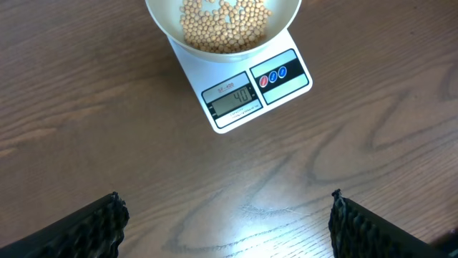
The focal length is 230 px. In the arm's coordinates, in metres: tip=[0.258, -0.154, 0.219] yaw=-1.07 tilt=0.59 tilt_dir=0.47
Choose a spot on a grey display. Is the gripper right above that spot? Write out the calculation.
Grey display: pixel (230, 99)
Going straight down, the gripper lands at: (226, 175)
Gap right in the image ≈ 0.005 m
Gap up in the image ≈ 0.100 m
Image right, in the arm's axes = (cos(yaw), sin(yaw)) = (cos(-1.07), sin(-1.07)) = (0.480, -0.877)
Image up, in the arm's axes = (-sin(yaw), cos(yaw)) = (0.877, 0.480)
Move = gap right × image right + gap up × image up = 0.005 × (0.480, -0.877) + 0.100 × (0.877, 0.480) = (0.090, 0.044) m
Goal = tip + move = (0.258, -0.154) + (0.090, 0.044) = (0.348, -0.110) m
Length of the move = √(0.090² + 0.044²) = 0.100 m
Lined up (within 0.02 m)? 0.100 ≥ 0.02, so no
